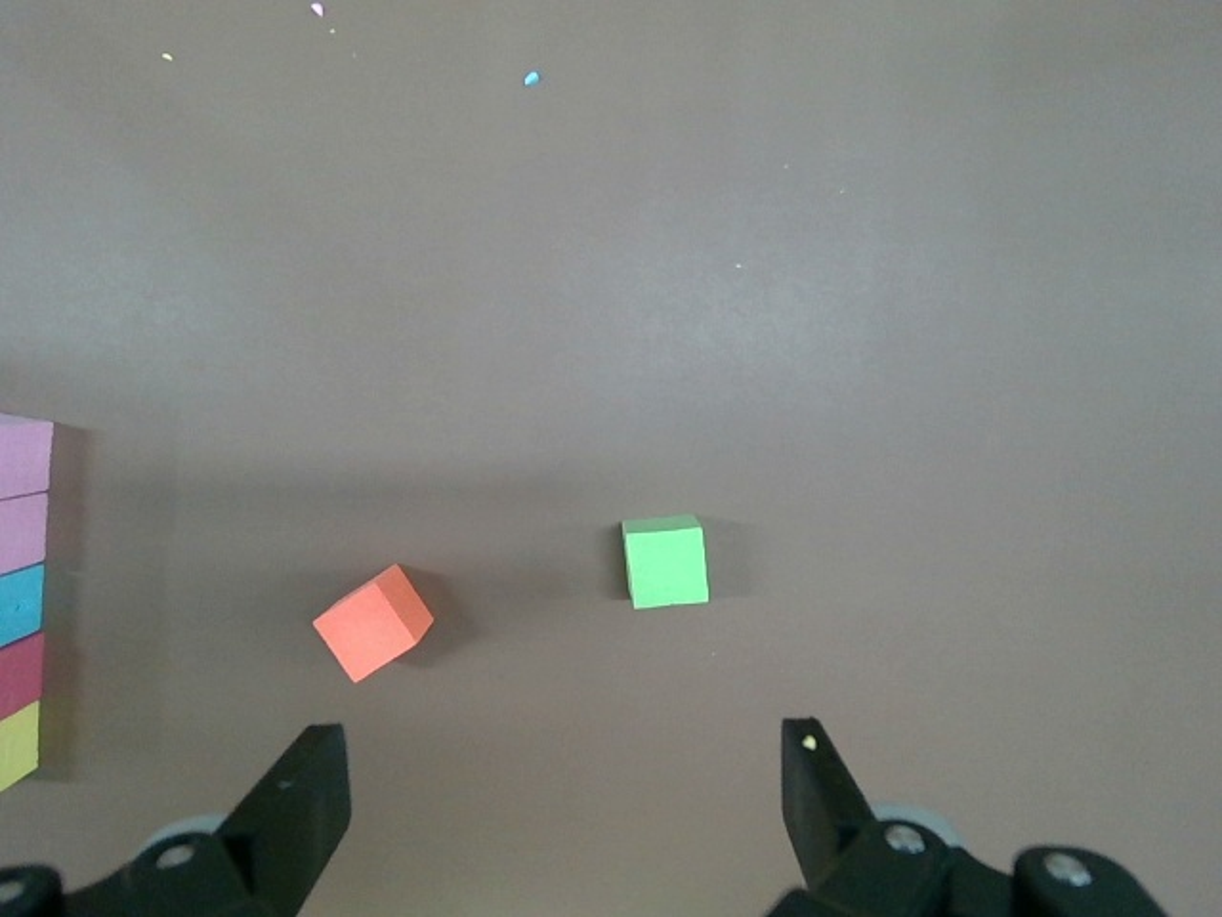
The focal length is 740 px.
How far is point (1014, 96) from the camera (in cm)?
58.2
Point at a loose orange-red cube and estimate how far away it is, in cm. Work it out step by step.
Pixel: (373, 621)
Edges: (332, 652), (419, 596)
Apparent size = √((419 − 332)² + (652 − 596)²) = 103 px
Actual size ≈ 7.9 cm
Distance = focal length × actual size ÷ apparent size = 740 × 7.9 ÷ 103 = 56.8 cm
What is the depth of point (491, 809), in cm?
65.1
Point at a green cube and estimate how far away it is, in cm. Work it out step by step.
Pixel: (665, 564)
Edges: (661, 519), (670, 606)
Apparent size = √((670 − 661)² + (606 − 519)²) = 87 px
Actual size ≈ 6.8 cm
Distance = focal length × actual size ÷ apparent size = 740 × 6.8 ÷ 87 = 57.8 cm
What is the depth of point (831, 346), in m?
0.605
